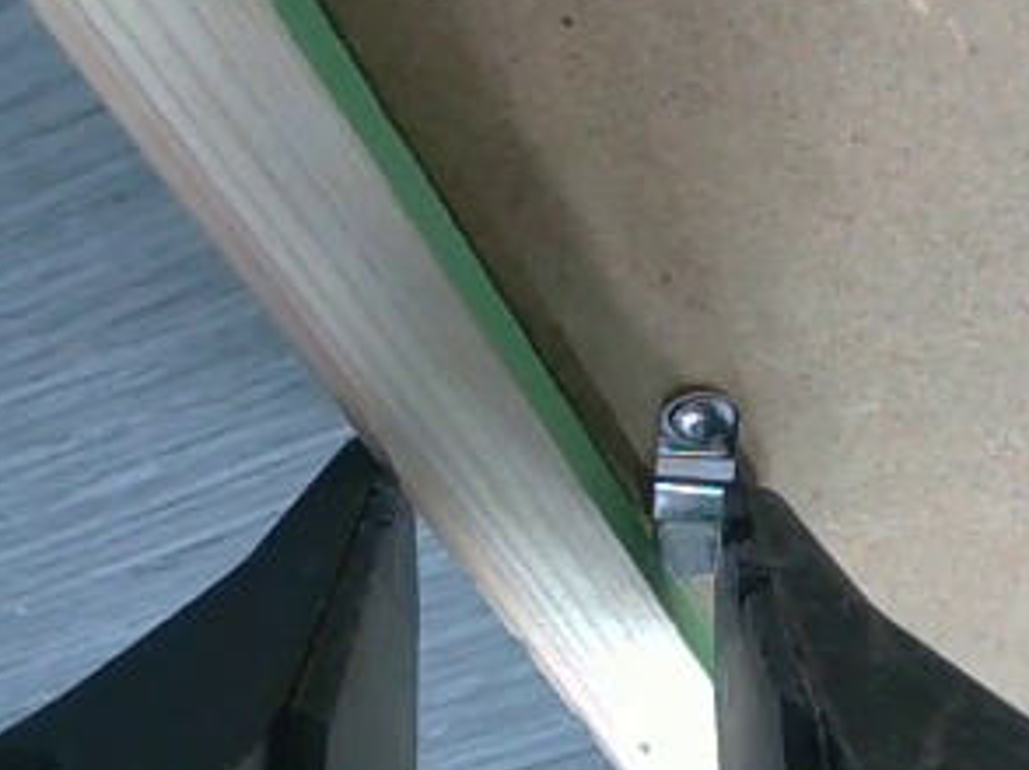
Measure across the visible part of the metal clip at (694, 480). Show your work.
Physical size ≈ 1.9 cm
Edge pixels: (686, 584), (702, 388)
Apparent size = √((702 - 686)² + (584 - 388)²) = 197 px
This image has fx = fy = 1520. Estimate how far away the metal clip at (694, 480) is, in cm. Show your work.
Distance from the camera = focal length × physical size / apparent size = 1520 × 1.9 / 197 = 14.7 cm
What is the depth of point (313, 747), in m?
0.082
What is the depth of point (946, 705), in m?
0.088
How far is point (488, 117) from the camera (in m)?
0.130
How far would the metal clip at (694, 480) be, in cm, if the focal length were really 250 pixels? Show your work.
Distance from the camera = focal length × physical size / apparent size = 250 × 1.9 / 197 = 2.4 cm
